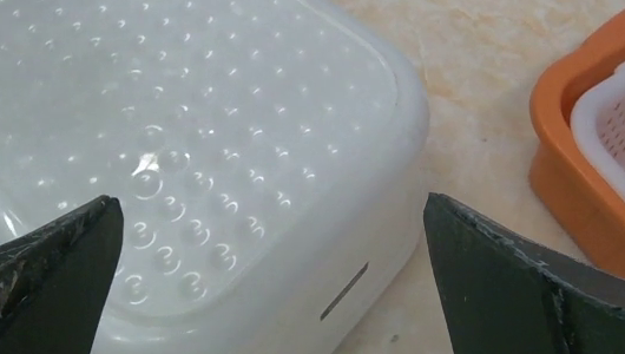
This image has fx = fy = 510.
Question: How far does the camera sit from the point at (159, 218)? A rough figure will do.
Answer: approximately 24 cm

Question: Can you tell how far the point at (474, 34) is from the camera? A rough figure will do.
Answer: approximately 48 cm

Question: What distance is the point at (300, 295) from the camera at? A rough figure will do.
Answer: approximately 25 cm

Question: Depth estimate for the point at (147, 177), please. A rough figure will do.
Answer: approximately 24 cm

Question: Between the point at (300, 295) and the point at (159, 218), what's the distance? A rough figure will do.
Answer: approximately 8 cm

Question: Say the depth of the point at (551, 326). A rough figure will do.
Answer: approximately 9 cm

